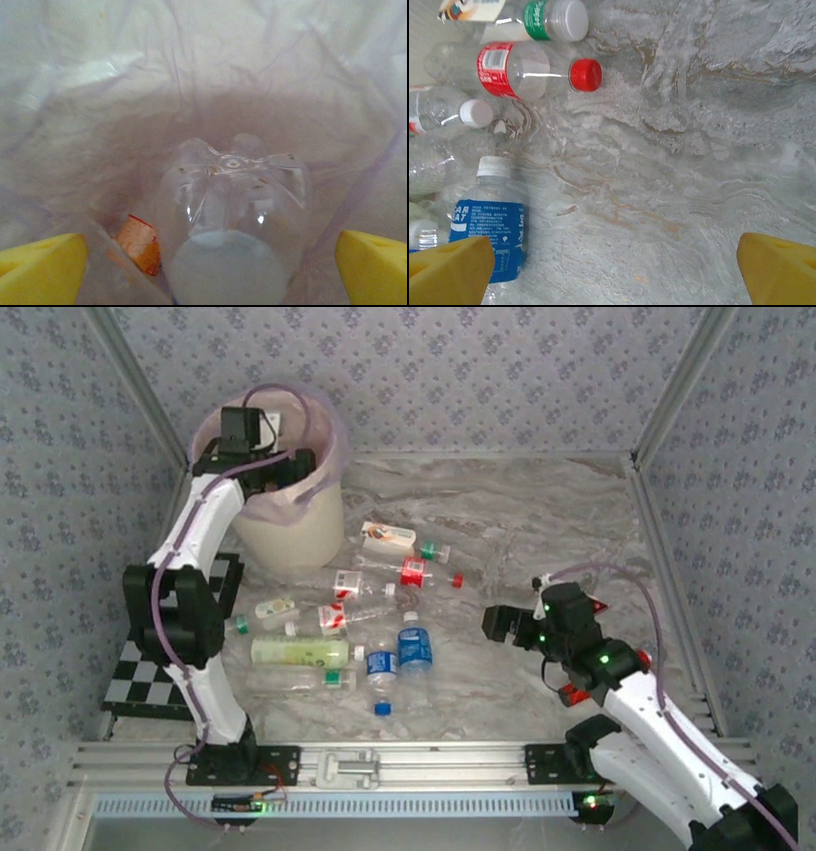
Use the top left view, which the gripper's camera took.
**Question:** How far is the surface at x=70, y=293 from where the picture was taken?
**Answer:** 8.3 cm

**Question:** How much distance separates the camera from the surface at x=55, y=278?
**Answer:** 7.6 cm

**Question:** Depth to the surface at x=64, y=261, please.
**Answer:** 8.0 cm

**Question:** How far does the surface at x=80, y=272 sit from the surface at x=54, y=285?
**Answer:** 1.4 cm

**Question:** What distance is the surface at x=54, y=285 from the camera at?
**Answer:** 7.6 cm

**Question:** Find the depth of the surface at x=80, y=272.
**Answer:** 9.0 cm

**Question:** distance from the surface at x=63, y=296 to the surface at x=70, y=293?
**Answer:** 0.4 cm

